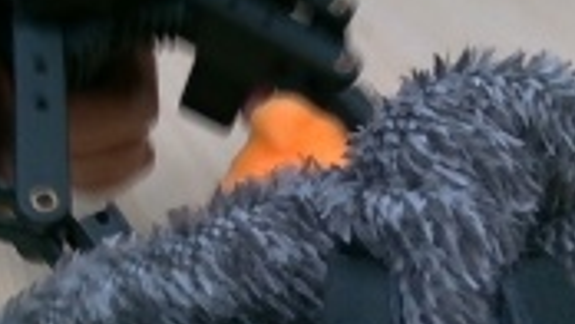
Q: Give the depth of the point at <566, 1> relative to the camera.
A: 50.9cm
